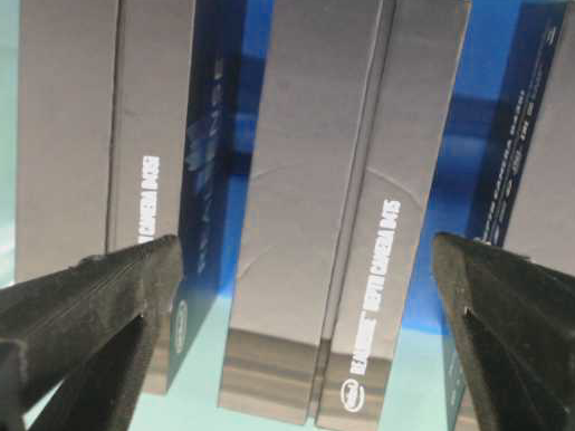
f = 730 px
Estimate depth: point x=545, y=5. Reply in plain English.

Roughly 0.225 m.

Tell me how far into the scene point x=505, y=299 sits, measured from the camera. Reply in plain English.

Roughly 0.119 m from the viewpoint.

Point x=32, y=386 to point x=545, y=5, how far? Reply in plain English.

Roughly 0.194 m.

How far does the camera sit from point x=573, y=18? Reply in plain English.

The depth is 0.194 m.

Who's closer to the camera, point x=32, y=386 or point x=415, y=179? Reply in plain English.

Point x=32, y=386 is the nearer one.

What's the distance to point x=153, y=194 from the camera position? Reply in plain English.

Close to 0.230 m.

